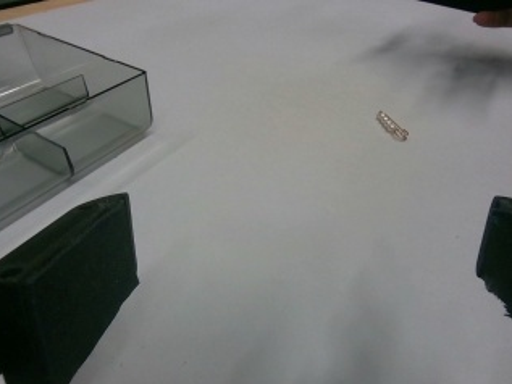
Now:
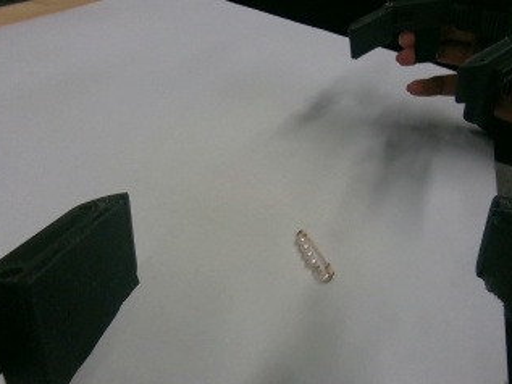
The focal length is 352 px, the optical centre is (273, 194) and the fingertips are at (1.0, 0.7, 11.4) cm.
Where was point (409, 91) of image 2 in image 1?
[475, 21]
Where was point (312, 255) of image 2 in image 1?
[391, 123]
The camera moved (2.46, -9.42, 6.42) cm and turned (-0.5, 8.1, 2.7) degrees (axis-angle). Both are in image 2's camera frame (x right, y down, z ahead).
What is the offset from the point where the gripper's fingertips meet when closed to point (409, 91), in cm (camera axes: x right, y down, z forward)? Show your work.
In image 1: (475, 21)
Lens distortion: small
Without the rotation = (475, 21) rotated by (0.5, -8.1, -2.7) degrees = (406, 21)
Disparity in y = 21 - 91 = -70 px
Pixels from centre = 21 - 194 = -173 px
Depth = (focal length · move down - pixels from centre · move ahead) / disparity = (352 · (-9.42) - (-173) · 6.42) / (-70) = (-3315.84 - (-1110.66)) / (-70) = -2205.18 / (-70) = 31.5 cm
Right of the camera = (x - centre x) · depth / focal length = (409 - 273) · 31.5 / 352 = 12.2 cm
Down from the camera = (y - centre y) · depth / focal length = (91 - 194) · 31.5 / 352 = -9.2 cm
From the fingertips = (right, down, depth) - fingertips = (12.2, -9.2, 31.5) - (1.0, 0.7, 11.4) = (11.2, -9.9, 20.1) cm
Is that point where the fingertips would close? no
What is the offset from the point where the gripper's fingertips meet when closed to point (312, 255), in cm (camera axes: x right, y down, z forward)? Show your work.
In image 1: (391, 123)
Lens distortion: small
Without the rotation = (391, 123) rotated by (0.5, -8.1, -2.7) degrees = (335, 118)
Disparity in y = 118 - 255 = -137 px
Pixels from centre = 118 - 194 = -76 px
Depth = (focal length · move down - pixels from centre · move ahead) / disparity = (352 · (-9.42) - (-76) · 6.42) / (-137) = (-3315.84 - (-487.92)) / (-137) = -2827.92 / (-137) = 20.6 cm
Right of the camera = (x - centre x) · depth / focal length = (312 - 273) · 20.6 / 352 = 2.3 cm
Down from the camera = (y - centre y) · depth / focal length = (255 - 194) · 20.6 / 352 = 3.6 cm
From the fingertips = (right, down, depth) - fingertips = (2.3, 3.6, 20.6) - (1.0, 0.7, 11.4) = (1.3, 2.9, 9.2) cm
Is that point where the fingertips would close? no
